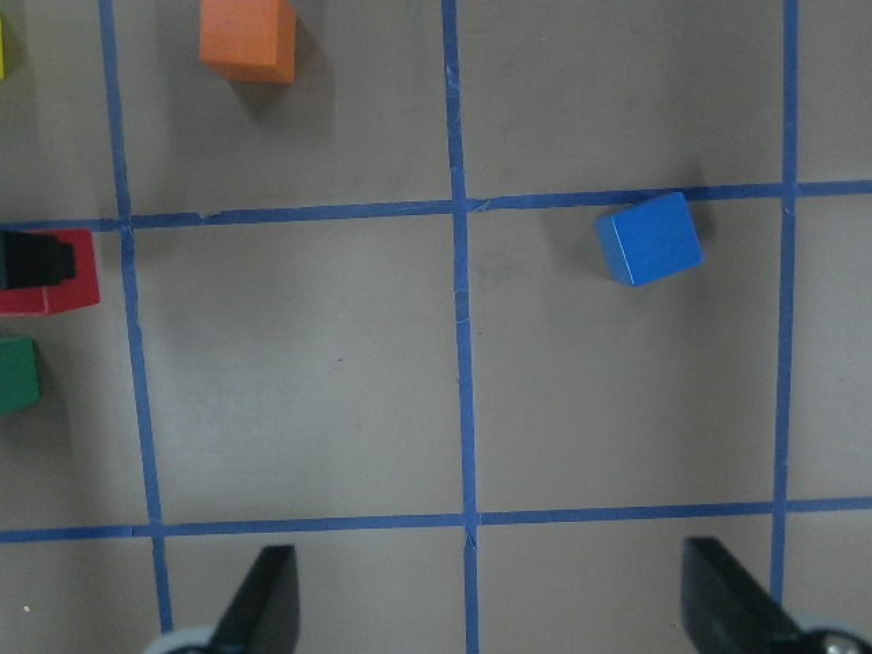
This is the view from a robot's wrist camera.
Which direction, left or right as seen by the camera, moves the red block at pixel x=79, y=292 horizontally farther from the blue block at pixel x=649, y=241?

left

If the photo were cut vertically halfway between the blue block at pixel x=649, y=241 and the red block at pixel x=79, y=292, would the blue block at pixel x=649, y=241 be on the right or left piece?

right

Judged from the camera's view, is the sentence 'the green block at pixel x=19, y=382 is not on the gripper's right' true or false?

true

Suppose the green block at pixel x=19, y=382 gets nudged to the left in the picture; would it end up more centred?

no

